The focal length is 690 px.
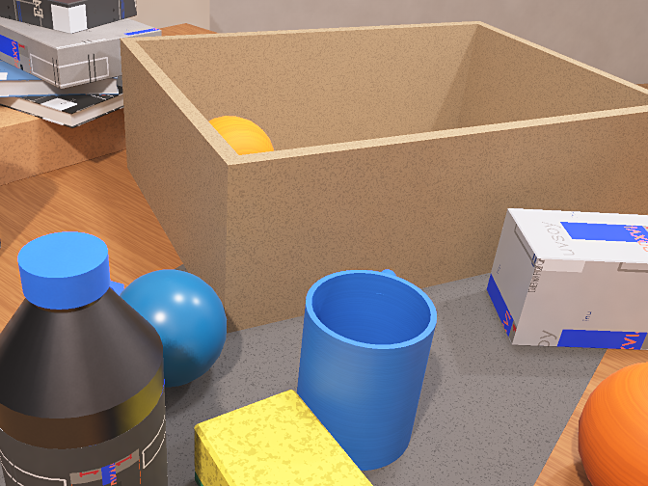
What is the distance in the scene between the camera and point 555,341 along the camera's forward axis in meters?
0.47

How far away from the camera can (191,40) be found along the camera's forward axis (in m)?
0.60

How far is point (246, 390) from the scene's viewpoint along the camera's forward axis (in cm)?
40.5

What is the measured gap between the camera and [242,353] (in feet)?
1.42

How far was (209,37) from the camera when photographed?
0.60 m

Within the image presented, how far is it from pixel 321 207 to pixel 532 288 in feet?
0.47

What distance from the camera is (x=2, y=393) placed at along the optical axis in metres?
0.24

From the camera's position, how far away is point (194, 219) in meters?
0.47

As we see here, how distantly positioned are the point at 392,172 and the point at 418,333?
0.394 feet

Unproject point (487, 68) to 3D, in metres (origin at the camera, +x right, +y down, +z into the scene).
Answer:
(0.170, -0.181, 0.729)

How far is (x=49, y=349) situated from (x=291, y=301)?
0.24 metres

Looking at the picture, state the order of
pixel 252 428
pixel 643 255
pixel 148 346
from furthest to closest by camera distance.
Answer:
pixel 643 255
pixel 252 428
pixel 148 346

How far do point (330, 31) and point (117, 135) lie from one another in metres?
0.23

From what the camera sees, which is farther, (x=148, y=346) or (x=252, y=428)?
(x=252, y=428)

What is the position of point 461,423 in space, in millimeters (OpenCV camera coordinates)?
(78, 103, 400)

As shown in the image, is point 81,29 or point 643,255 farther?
point 81,29

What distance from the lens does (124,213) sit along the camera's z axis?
0.57 metres
